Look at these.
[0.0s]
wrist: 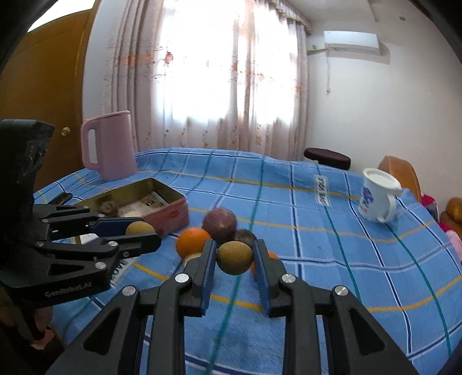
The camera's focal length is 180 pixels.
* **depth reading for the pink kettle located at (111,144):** 16.7 inches.
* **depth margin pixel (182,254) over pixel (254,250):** 3.4 inches.
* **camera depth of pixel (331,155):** 70.7 inches.
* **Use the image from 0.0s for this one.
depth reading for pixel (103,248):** 3.7 inches.
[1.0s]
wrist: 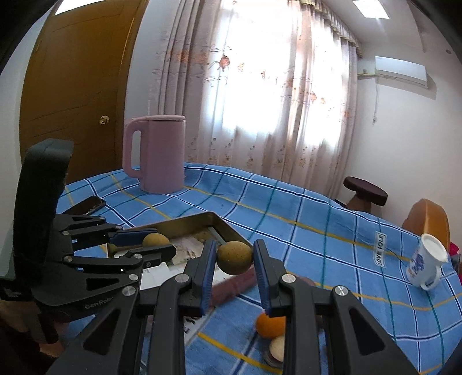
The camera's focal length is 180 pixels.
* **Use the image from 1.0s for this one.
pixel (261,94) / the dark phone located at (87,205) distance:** 50.7 inches.
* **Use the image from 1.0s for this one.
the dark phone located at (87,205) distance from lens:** 13.1 inches.
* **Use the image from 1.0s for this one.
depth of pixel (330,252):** 12.2 inches.
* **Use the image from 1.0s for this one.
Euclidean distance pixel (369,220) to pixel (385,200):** 67.1 inches.
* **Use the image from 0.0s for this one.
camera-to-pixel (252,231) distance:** 10.9 inches.
